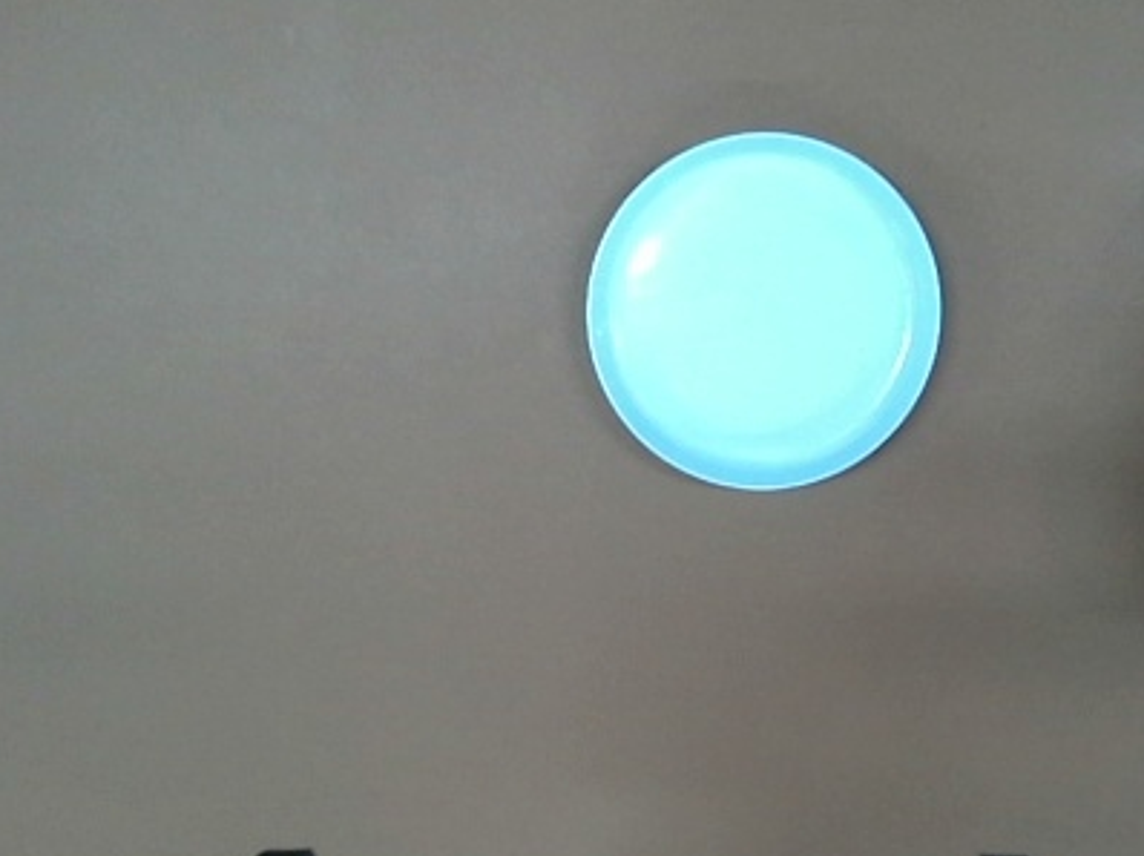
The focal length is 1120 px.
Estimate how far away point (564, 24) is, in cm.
58.1
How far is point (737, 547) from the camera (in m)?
0.624
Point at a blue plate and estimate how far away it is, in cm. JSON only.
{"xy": [760, 300], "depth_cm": 59.4}
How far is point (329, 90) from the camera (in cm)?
58.9
